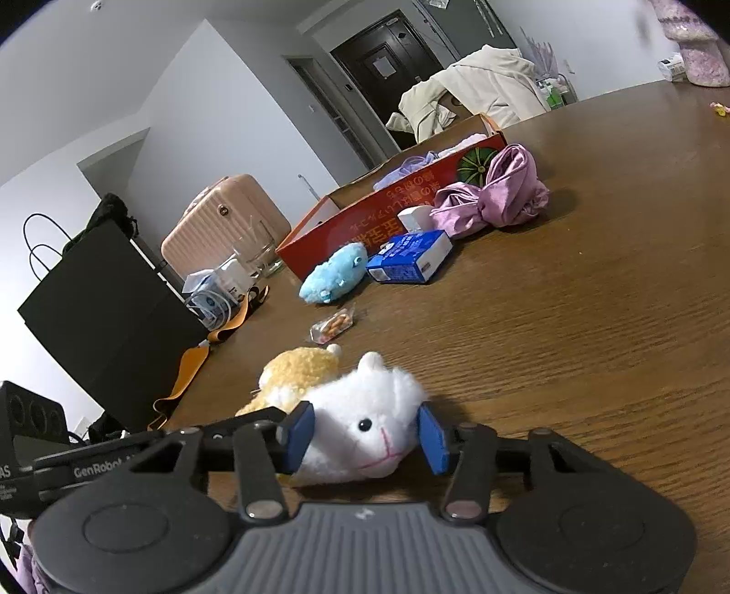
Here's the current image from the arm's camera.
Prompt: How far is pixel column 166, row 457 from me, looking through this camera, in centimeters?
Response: 7.4 cm.

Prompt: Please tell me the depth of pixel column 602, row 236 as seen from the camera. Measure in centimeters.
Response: It's roughly 19.7 cm from the lens.

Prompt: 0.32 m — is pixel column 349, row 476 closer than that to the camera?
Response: Yes

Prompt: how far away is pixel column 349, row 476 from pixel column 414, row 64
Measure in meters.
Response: Just about 4.905 m.

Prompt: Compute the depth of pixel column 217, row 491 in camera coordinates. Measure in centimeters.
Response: The camera is 24.7 cm from pixel column 217, row 491.

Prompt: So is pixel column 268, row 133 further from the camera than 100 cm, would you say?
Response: Yes

